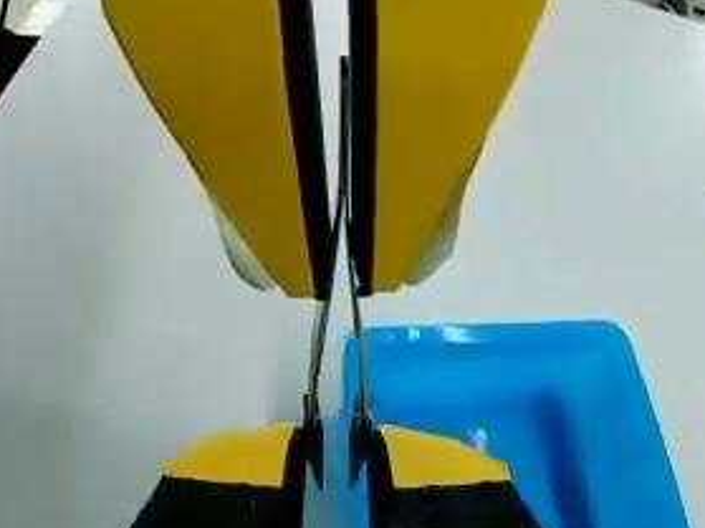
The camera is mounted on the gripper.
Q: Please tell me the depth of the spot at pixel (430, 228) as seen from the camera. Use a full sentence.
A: The distance between the camera and the spot at pixel (430, 228) comes out to 6.8 centimeters.
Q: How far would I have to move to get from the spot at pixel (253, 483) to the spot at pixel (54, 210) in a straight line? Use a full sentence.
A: Taking depth into account, the spot at pixel (253, 483) and the spot at pixel (54, 210) are 23.7 centimeters apart.
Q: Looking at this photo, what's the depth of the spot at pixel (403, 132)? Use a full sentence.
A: Measured from the camera, the spot at pixel (403, 132) is 6.1 centimeters away.
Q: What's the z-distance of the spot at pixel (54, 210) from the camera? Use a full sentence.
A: The range from the camera to the spot at pixel (54, 210) is 25.9 centimeters.
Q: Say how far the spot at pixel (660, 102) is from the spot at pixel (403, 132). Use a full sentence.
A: From the spot at pixel (660, 102) to the spot at pixel (403, 132) it is 52.9 centimeters.
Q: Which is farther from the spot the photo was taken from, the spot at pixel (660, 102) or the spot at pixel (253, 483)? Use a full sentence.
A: Of the spot at pixel (660, 102) and the spot at pixel (253, 483), the more distant from the viewpoint is the spot at pixel (660, 102).
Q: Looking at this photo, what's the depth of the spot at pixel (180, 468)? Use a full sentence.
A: From the viewpoint of this photo, the spot at pixel (180, 468) is 8.7 centimeters away.
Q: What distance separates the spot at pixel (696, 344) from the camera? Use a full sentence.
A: The spot at pixel (696, 344) lies at roughly 27.7 centimeters from the camera.
